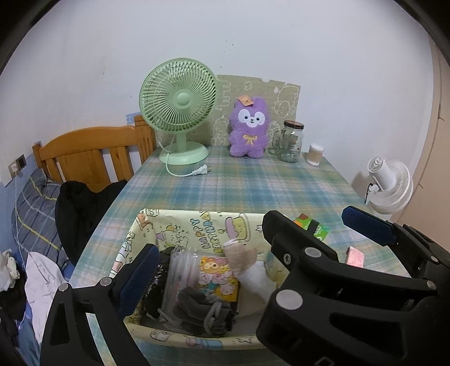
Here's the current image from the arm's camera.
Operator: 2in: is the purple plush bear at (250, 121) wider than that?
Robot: yes
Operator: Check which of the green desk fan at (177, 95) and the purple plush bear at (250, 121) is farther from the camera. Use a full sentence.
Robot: Of the green desk fan at (177, 95) and the purple plush bear at (250, 121), the more distant from the viewpoint is the purple plush bear.
